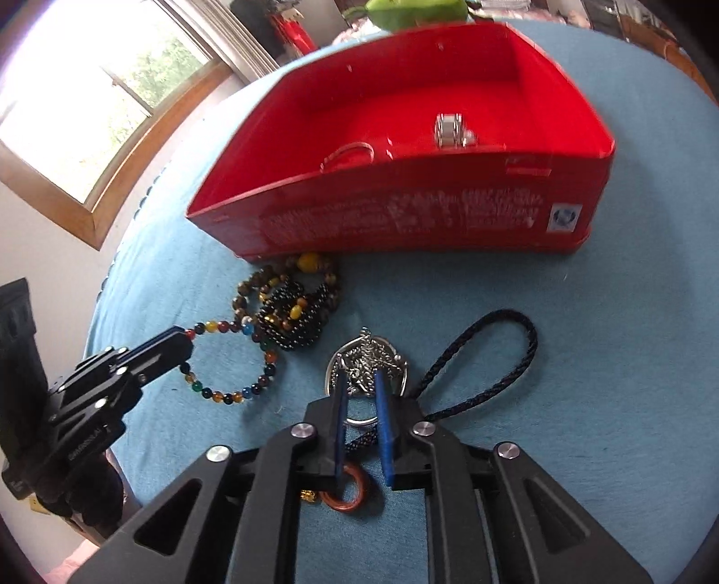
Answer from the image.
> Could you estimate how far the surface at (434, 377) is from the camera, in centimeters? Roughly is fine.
13 centimeters.
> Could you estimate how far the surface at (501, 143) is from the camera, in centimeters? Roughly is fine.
16 centimeters.
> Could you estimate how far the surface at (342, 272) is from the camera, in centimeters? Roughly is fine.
17 centimeters.
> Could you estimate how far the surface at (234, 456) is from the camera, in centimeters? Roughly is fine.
7 centimeters.
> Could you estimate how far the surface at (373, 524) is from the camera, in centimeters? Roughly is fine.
11 centimeters.
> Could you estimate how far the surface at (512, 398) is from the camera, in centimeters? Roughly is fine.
11 centimeters.
